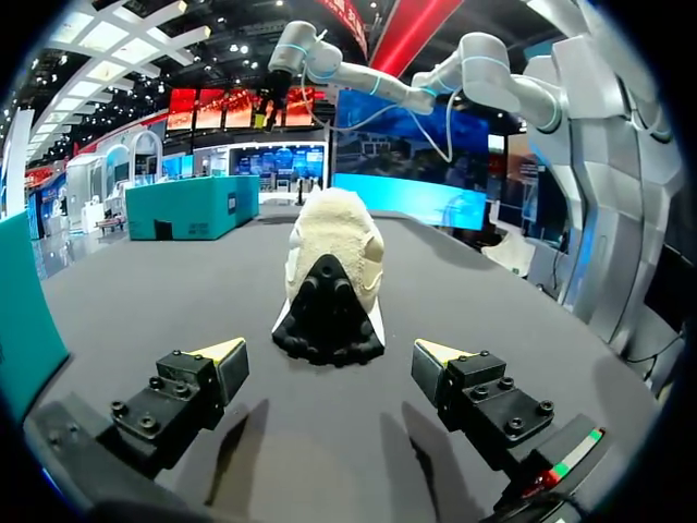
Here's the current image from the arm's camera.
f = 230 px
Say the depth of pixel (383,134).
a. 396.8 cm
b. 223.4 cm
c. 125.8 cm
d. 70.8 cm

b

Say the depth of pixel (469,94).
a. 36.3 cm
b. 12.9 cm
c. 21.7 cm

a

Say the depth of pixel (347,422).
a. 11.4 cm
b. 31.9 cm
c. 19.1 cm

a

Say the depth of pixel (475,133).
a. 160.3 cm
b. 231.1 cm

b

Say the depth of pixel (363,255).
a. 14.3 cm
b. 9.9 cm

a

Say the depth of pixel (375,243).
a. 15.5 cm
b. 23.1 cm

a

